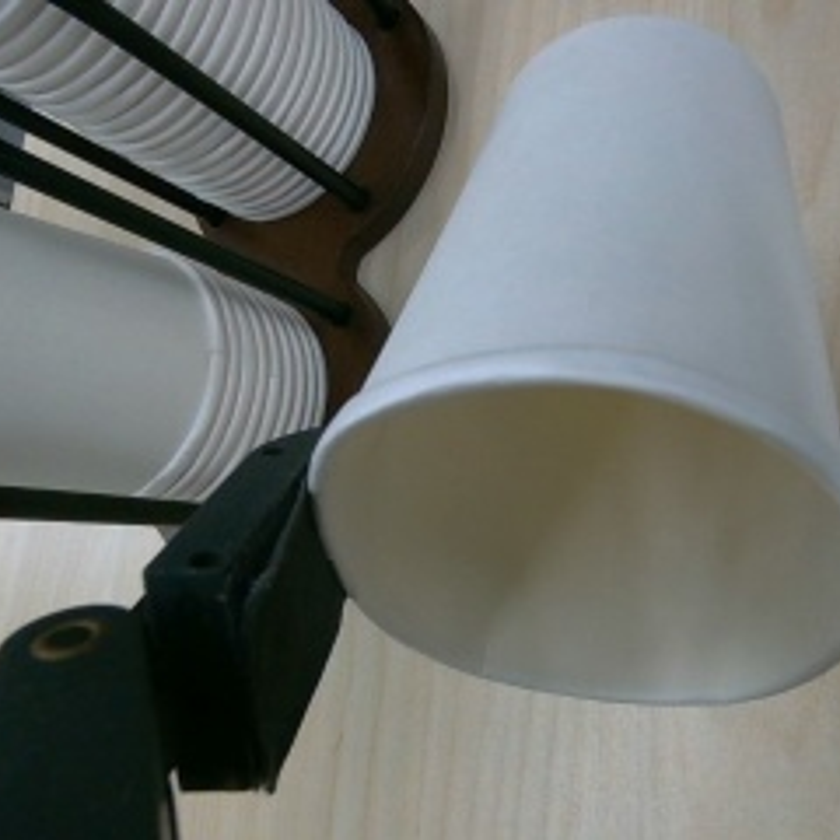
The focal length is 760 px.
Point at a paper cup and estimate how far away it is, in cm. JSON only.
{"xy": [603, 558], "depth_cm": 11.3}
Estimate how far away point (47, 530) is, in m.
0.30
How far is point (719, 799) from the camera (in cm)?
17.2
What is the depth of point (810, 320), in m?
0.09
